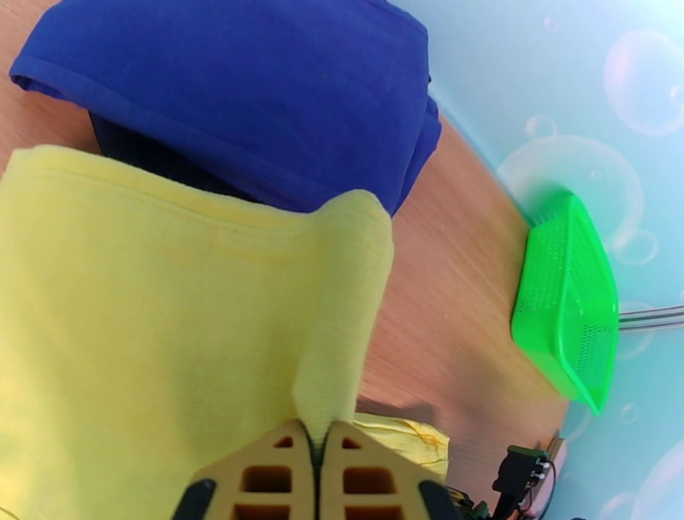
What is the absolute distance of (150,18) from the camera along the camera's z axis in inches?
7.58

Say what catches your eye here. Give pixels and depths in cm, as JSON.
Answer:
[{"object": "trousers", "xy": [154, 326], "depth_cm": 15.6}]

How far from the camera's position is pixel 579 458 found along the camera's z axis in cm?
51.1

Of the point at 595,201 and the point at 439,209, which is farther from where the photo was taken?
the point at 595,201

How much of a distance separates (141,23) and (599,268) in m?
0.74

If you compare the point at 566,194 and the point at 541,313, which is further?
the point at 566,194

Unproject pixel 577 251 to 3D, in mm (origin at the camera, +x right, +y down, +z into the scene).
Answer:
(446, -21, 500)

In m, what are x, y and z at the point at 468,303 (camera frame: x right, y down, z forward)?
(0.172, 0.046, 0.393)

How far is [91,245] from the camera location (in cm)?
15.3

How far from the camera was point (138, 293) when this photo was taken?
6.17 inches

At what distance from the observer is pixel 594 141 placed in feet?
1.18

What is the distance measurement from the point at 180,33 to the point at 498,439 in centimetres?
57.6

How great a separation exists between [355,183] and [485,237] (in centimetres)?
25.0

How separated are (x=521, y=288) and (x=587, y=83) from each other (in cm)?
30.0

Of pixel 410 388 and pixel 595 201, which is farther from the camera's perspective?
pixel 595 201

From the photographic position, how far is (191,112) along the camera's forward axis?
0.21m

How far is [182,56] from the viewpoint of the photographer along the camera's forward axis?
8.22 inches

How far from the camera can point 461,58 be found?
37.6 cm
